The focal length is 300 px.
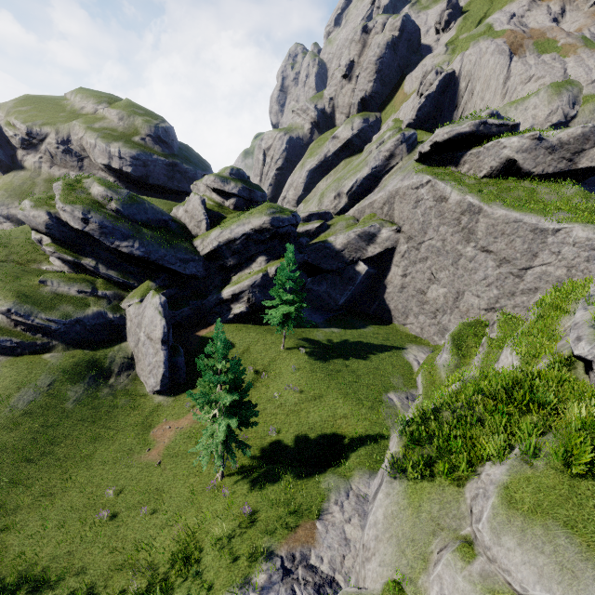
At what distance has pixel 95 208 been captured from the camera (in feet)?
96.5

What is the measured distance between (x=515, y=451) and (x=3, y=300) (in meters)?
38.6

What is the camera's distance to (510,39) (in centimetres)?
4691

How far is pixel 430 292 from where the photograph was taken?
33.5m

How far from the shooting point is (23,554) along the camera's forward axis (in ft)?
52.6

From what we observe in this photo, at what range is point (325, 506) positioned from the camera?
605 inches

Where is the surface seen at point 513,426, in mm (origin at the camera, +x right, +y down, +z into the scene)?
(7186, 4281, 9891)

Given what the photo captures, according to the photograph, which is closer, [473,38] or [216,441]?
[216,441]

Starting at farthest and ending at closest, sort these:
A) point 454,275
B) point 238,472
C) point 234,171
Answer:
point 234,171 → point 454,275 → point 238,472

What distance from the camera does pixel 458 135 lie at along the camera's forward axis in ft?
104

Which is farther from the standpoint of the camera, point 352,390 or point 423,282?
point 423,282

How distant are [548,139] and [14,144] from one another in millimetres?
76661

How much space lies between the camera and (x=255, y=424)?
60.7ft

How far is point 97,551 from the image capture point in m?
16.3

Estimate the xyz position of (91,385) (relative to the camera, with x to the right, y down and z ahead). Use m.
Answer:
(-18.43, 7.86, 26.62)

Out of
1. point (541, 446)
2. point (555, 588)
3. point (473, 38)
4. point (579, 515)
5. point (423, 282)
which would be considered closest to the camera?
point (555, 588)

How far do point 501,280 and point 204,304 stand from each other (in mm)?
30799

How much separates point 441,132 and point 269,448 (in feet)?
115

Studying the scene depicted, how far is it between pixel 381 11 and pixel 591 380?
344 feet

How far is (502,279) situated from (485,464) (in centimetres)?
2169

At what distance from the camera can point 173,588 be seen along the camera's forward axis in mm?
13398

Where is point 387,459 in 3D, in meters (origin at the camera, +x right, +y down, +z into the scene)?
(3.57, 6.46, 11.85)

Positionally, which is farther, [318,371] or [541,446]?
[318,371]
